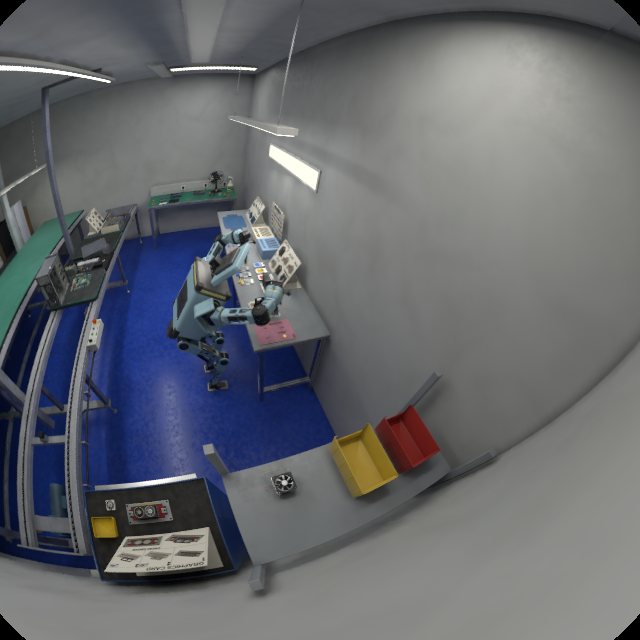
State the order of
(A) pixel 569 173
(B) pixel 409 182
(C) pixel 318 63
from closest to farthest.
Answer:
1. (A) pixel 569 173
2. (B) pixel 409 182
3. (C) pixel 318 63

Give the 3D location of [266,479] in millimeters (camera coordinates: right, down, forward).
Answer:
(-194, 577, 814)

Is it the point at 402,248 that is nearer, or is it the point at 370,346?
the point at 402,248

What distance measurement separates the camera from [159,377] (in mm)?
2234

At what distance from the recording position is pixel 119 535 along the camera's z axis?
62.6cm

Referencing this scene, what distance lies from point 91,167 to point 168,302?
2967mm

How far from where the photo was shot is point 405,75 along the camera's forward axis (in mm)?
768

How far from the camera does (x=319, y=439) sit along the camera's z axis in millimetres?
2148

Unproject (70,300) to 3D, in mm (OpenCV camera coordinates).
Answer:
(-2421, -189, 1717)

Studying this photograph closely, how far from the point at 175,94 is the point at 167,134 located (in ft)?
2.289

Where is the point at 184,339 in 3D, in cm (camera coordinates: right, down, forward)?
(-98.9, 14.2, 173.5)

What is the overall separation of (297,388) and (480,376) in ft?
6.239

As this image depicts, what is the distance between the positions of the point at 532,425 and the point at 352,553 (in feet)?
2.321

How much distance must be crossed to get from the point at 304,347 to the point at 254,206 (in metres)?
1.940

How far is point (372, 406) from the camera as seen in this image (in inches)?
61.90

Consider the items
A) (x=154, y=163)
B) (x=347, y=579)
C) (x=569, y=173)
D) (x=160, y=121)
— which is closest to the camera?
(x=347, y=579)

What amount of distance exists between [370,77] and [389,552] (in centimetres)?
190.7

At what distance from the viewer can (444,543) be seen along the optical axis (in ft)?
1.025

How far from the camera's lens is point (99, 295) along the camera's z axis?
6.287 ft

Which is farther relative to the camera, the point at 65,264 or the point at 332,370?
the point at 65,264

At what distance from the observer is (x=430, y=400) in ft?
3.600

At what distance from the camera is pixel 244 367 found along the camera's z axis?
2.544 metres

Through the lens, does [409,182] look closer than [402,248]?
Yes
